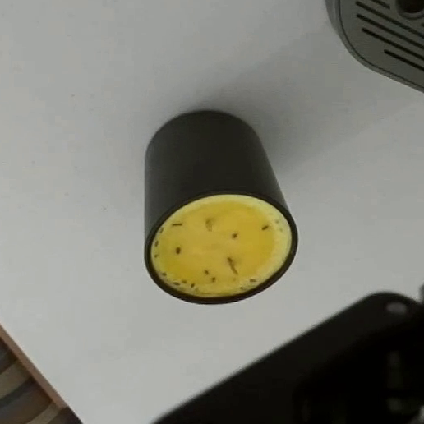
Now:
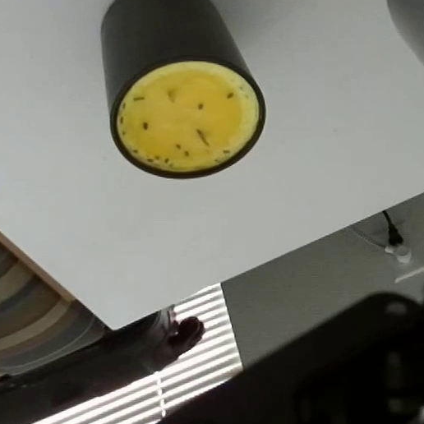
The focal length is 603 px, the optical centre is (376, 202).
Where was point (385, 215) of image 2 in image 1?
hidden
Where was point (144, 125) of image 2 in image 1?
[177, 249]
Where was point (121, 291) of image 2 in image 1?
[114, 401]
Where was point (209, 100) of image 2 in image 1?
[244, 231]
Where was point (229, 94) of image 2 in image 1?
[265, 226]
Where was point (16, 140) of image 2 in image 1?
[44, 244]
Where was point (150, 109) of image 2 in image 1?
[186, 235]
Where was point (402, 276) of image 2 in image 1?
hidden
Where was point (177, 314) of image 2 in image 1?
hidden
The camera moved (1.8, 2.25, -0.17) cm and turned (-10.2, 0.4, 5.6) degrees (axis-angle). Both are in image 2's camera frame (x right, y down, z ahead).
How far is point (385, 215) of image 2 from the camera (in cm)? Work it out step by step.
In image 1: hidden, so can't triangulate
Depth ≈ 114.6 cm
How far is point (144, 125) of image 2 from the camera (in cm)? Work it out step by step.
In image 1: (177, 249)
Lens distortion: small
Without the rotation = (177, 249) rotated by (10.2, -0.4, -5.6) degrees = (173, 161)
Disparity in y = 161 - 125 = 36 px
Pixels from centre = 161 - 202 = -41 px
Depth = (focal length * move down - pixels from centre * move ahead) / disparity = (603 * 2.25 - (-41) * (-0.17)) / 36 = (1356.75 - 6.97) / 36 = 1349.78 / 36 = 37.5 cm
